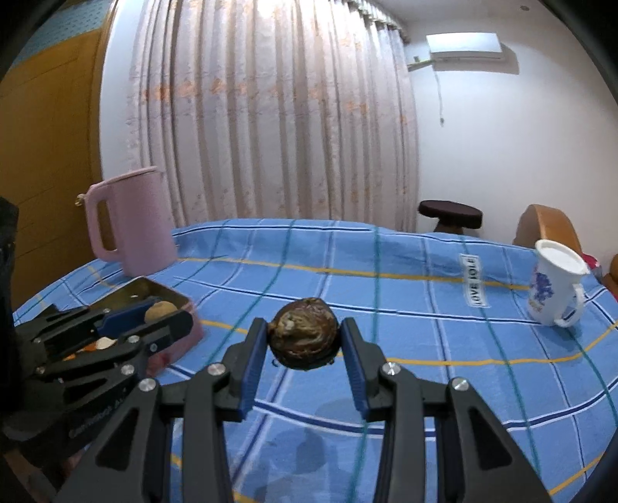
The dark wrinkled fruit @ (x=303, y=338) is how far from the tin @ (x=170, y=295)?
A) 9.8cm B) 36.6cm C) 23.6cm D) 15.2cm
C)
How far into the scene is the tin @ (x=170, y=295), counting from the camera?
A) 27.2cm B) 13.0cm C) 18.8cm D) 39.3cm
A)
What's the depth to the dark wrinkled fruit @ (x=303, y=338)?
A) 6.8cm B) 17.5cm C) 10.9cm D) 28.1cm
C)
Tell me how far into the scene point (x=427, y=163) sits, measured from the camera.
A) 370.0cm B) 117.4cm C) 208.4cm
C)
Which has the larger depth value, point (x=432, y=82) or point (x=470, y=353)?
A) point (x=470, y=353) B) point (x=432, y=82)
B)
What's the depth of point (x=428, y=180) in this frame?
A) 53.6cm B) 107.5cm C) 215.3cm D) 26.8cm
C)
